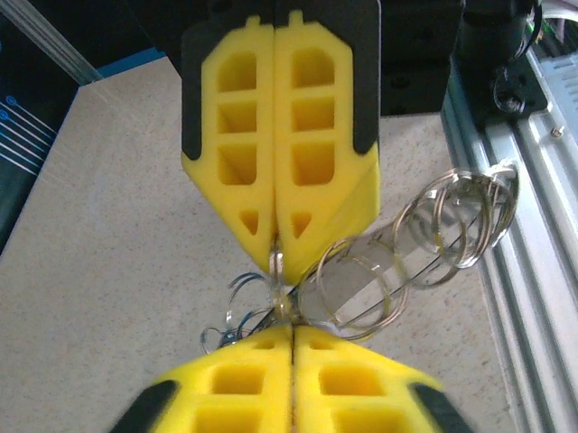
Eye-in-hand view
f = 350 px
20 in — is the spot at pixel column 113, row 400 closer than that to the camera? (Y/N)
Y.
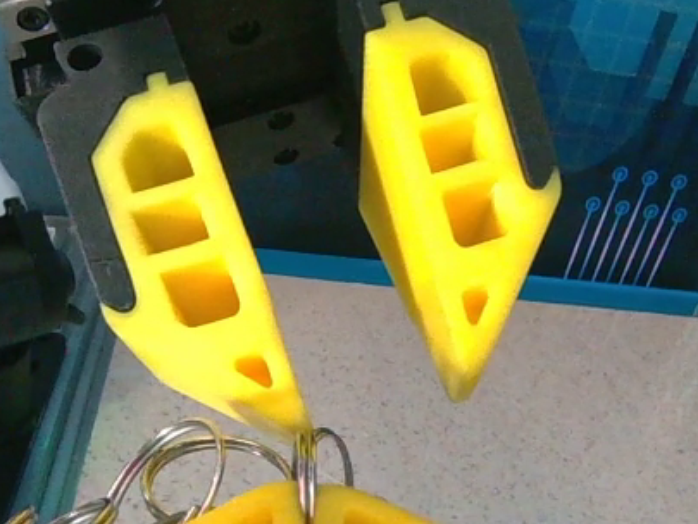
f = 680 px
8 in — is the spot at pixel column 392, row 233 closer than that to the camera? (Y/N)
Y.
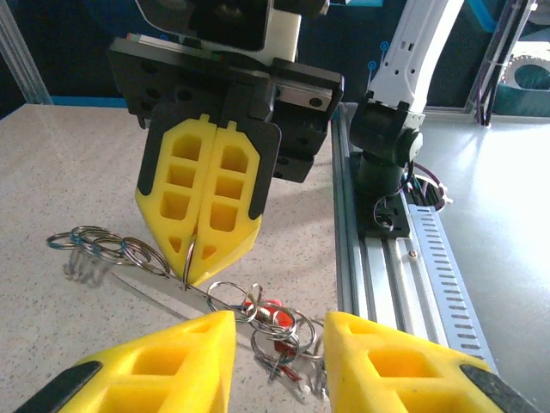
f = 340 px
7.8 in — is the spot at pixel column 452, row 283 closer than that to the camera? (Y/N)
N.
